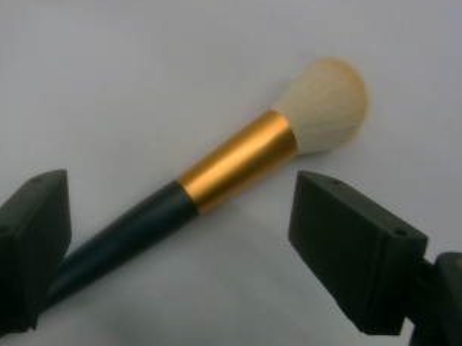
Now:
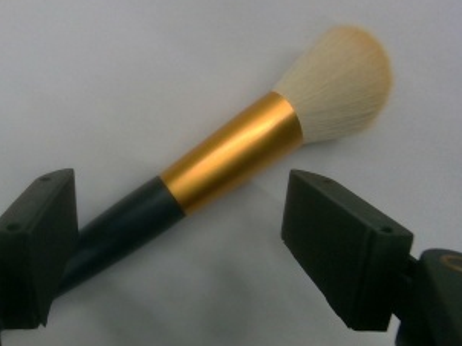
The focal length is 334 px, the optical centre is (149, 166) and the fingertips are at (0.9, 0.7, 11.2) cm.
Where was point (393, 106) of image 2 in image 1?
[371, 121]
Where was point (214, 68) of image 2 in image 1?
[220, 92]
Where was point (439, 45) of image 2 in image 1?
[406, 74]
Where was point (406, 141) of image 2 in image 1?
[385, 154]
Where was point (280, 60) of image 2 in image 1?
[276, 86]
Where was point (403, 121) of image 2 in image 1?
[381, 137]
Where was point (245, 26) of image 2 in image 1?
[245, 58]
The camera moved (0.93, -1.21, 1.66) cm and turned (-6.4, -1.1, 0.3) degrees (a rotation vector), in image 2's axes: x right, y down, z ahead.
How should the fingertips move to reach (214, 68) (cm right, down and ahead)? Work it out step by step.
In image 1: (220, 92)
Lens distortion: small
With the camera's turn undone = (220, 92) rotated by (6.4, 1.1, -0.3) degrees = (229, 51)
Disparity in y = 51 - 68 = -17 px
Pixels from centre = 51 - 166 = -115 px
Depth = (focal length * move down - pixels from centre * move ahead) / disparity = (334 * (-1.21) - (-115) * 1.66) / (-17) = (-404.14 - (-190.9)) / (-17) = -213.24 / (-17) = 12.5 cm
Right of the camera = (x - centre x) * depth / focal length = (214 - 149) * 12.5 / 334 = 2.4 cm
Down from the camera = (y - centre y) * depth / focal length = (68 - 166) * 12.5 / 334 = -3.7 cm
From the fingertips = (right, down, depth) - fingertips = (2.4, -3.7, 12.5) - (0.9, 0.7, 11.2) = (1.5, -4.4, 1.3) cm
Between the fingers? no
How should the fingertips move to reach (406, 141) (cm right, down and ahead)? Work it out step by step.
In image 1: (385, 154)
Lens distortion: small
With the camera's turn undone = (385, 154) rotated by (6.4, 1.1, -0.3) degrees = (397, 115)
Disparity in y = 115 - 141 = -26 px
Pixels from centre = 115 - 166 = -51 px
Depth = (focal length * move down - pixels from centre * move ahead) / disparity = (334 * (-1.21) - (-51) * 1.66) / (-26) = (-404.14 - (-84.66)) / (-26) = -319.48 / (-26) = 12.3 cm
Right of the camera = (x - centre x) * depth / focal length = (406 - 149) * 12.3 / 334 = 9.5 cm
Down from the camera = (y - centre y) * depth / focal length = (141 - 166) * 12.3 / 334 = -0.9 cm
From the fingertips = (right, down, depth) - fingertips = (9.5, -0.9, 12.3) - (0.9, 0.7, 11.2) = (8.6, -1.6, 1.1) cm
Between the fingers? no
